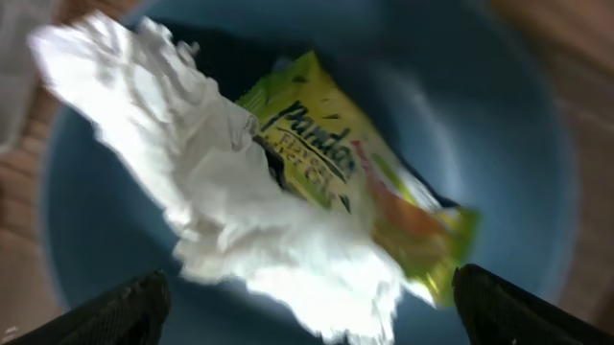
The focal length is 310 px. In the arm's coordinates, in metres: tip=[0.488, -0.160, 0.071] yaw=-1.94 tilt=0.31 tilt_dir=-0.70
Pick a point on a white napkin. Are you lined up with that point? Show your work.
White napkin: at (261, 239)
Going straight down, the gripper lands at: (300, 253)
Offset right in the picture ≈ -0.014 m
Offset up in the picture ≈ 0.006 m
Picture right, in the arm's axes = (cos(yaw), sin(yaw)) = (cos(-1.94), sin(-1.94)) = (-0.361, -0.933)
Picture up, in the arm's axes = (-sin(yaw), cos(yaw)) = (0.933, -0.361)
Move = offset right × picture right + offset up × picture up = -0.014 × (-0.361, -0.933) + 0.006 × (0.933, -0.361) = (0.011, 0.011) m
Target = tip + move = (0.488, -0.160) + (0.011, 0.011) = (0.499, -0.149) m
Length of the move = √(0.011² + 0.011²) = 0.016 m
Lined up (within 0.02 m)? 0.016 < 0.02, so yes
